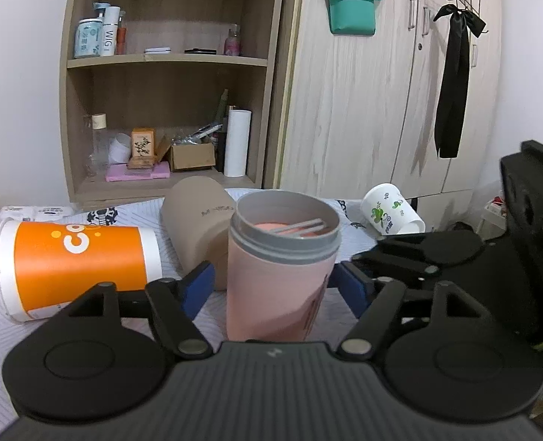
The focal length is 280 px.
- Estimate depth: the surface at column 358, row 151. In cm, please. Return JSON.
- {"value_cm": 69.7}
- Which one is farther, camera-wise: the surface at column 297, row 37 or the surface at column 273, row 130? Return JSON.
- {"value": "surface at column 273, row 130"}
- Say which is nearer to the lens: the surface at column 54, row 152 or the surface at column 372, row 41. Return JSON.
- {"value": "surface at column 372, row 41"}
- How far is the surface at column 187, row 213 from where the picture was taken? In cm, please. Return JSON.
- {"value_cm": 23.0}
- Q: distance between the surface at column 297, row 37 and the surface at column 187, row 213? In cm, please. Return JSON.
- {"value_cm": 48.2}
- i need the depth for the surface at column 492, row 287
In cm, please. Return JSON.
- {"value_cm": 10.7}
